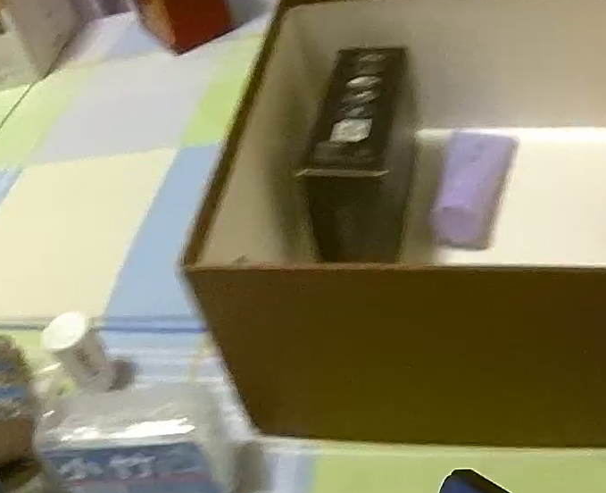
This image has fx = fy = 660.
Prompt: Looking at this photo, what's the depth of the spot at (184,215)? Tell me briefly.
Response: The camera is 45.3 cm from the spot at (184,215).

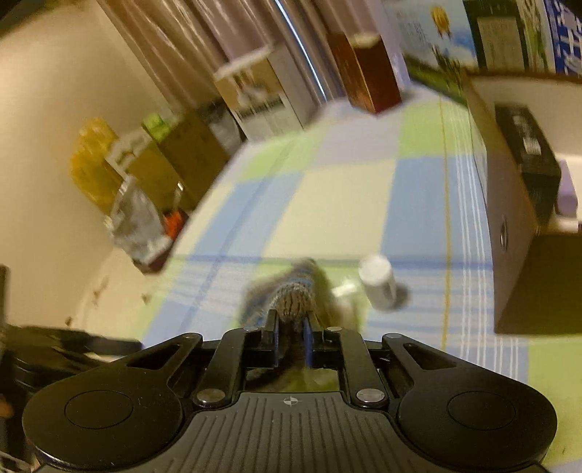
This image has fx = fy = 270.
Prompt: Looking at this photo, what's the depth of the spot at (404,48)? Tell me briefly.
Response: The camera is 42.1 cm from the spot at (404,48).

